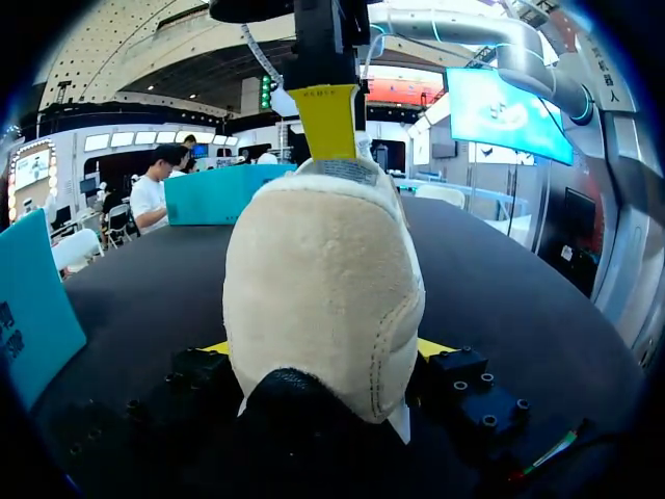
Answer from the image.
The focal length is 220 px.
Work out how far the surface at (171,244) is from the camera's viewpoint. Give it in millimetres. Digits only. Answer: 367
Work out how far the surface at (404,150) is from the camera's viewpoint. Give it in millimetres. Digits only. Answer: 6125
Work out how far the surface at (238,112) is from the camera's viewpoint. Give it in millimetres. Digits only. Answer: 6252
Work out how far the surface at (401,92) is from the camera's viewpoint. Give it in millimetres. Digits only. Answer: 5002
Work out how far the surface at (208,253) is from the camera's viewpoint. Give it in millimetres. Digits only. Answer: 326
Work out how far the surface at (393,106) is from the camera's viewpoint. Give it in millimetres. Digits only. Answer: 5780
